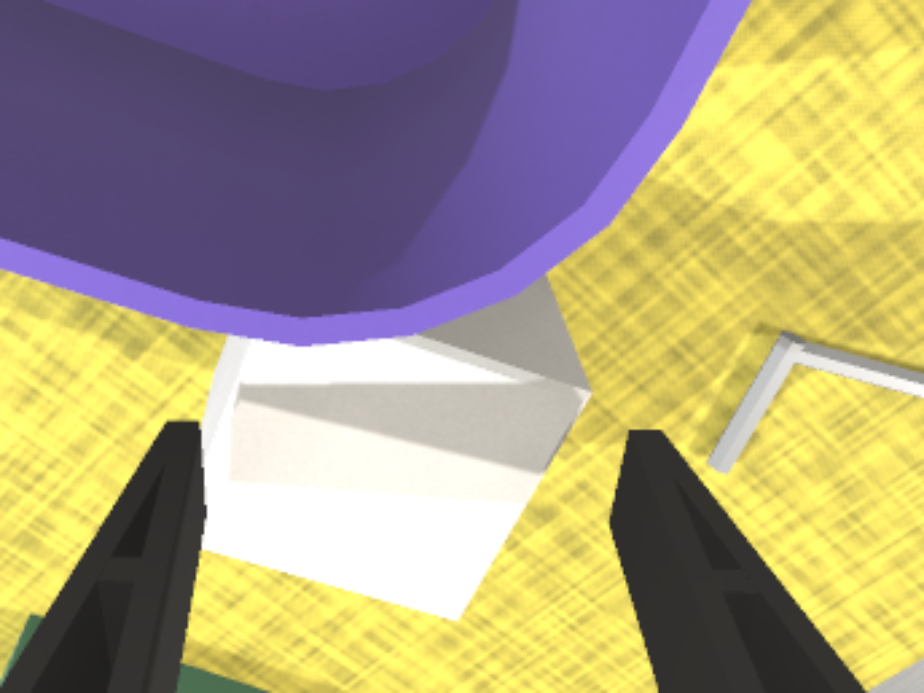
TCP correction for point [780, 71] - right: 63 millimeters / up: 36 millimeters
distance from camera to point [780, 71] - 156 millimeters
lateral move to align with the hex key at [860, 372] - right: 87 millimeters
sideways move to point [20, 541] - left: 79 millimeters
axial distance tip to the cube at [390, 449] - 7 millimeters
